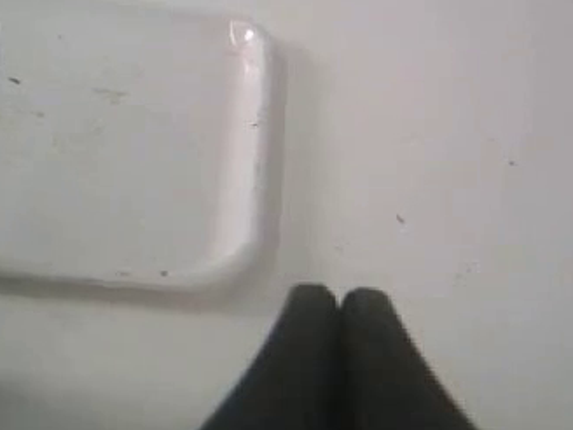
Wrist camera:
(1) how far is the point at (238, 367) from the point at (299, 123) in real life
(in millimetres)
Solution: 146 millimeters.
(2) What distance is the point at (207, 166) from the camera at? (in millimetres)
Solution: 378 millimeters.
(3) Let me know whether the point at (313, 238) is farther from the camera than 200 millimeters. Write 1 for yes and 0 for no.
Solution: 1
